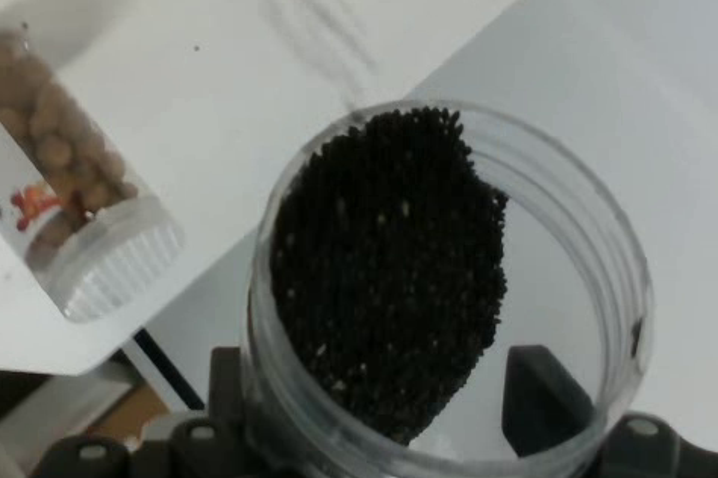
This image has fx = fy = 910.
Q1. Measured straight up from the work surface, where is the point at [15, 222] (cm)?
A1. 7.9 cm

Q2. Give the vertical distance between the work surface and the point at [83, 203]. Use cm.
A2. 9.4 cm

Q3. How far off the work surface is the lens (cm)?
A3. 24.7 cm

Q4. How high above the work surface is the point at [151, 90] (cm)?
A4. 0.0 cm

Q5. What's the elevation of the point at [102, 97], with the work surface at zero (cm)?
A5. 0.0 cm

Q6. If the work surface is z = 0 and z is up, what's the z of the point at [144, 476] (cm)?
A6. 22.6 cm

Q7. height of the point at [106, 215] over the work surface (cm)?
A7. 10.3 cm

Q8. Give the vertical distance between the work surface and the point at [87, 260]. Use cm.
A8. 11.4 cm

